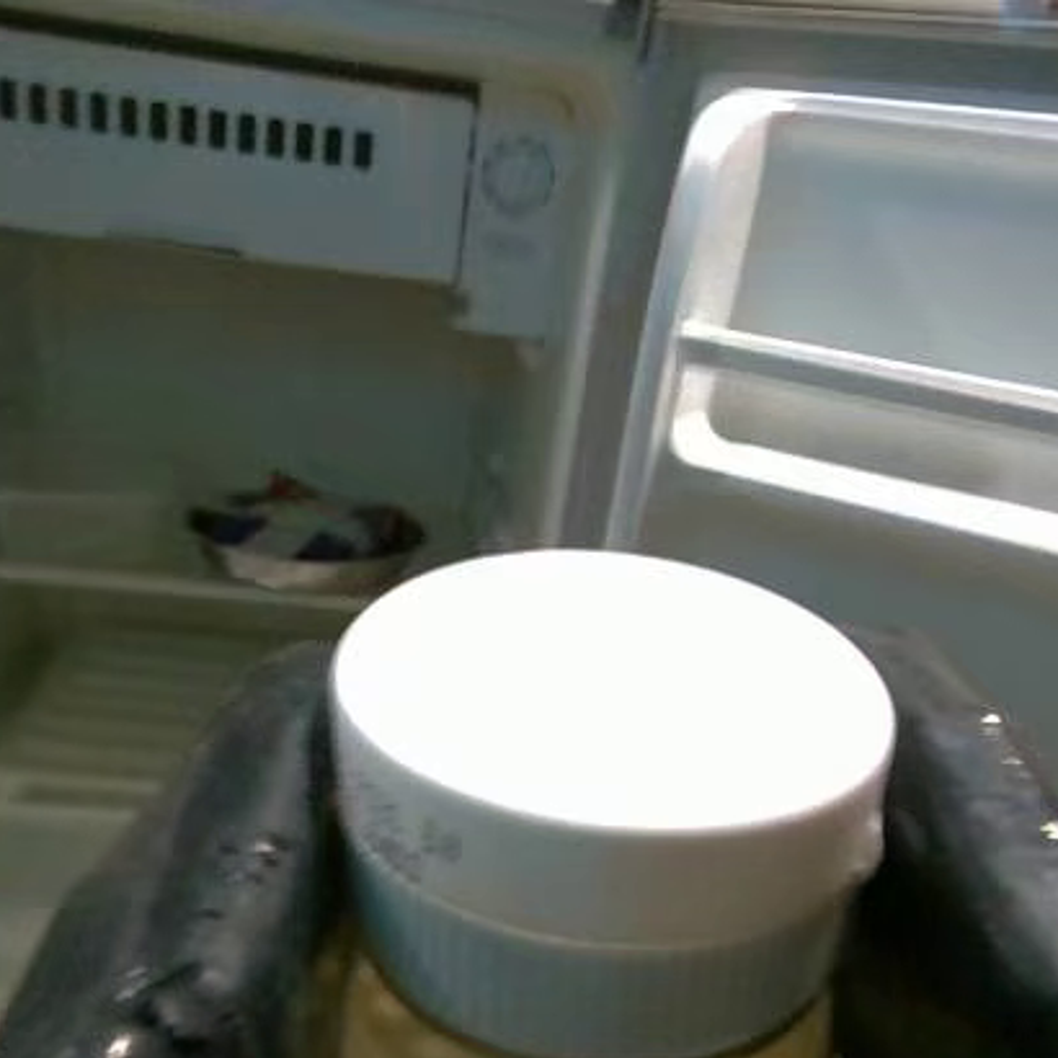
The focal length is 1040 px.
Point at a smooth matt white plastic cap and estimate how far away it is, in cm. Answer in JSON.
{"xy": [615, 759], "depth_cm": 6.2}
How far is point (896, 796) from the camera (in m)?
0.070
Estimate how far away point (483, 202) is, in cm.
55.4
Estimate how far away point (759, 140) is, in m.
0.405
